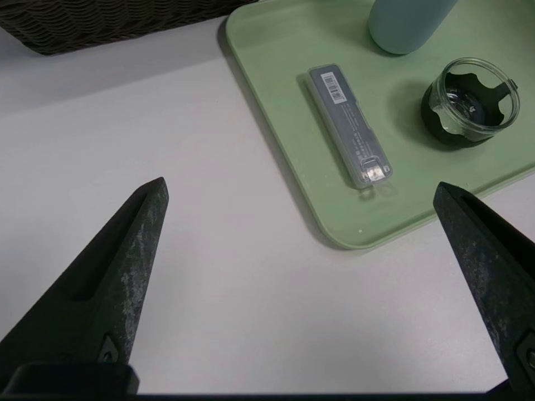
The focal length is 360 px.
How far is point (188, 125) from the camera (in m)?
0.324
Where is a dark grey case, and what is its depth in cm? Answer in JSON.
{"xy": [349, 126], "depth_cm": 32.7}
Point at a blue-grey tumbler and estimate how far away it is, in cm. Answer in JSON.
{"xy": [406, 25], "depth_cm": 33.8}
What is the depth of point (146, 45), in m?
0.345
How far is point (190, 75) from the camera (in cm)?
34.1
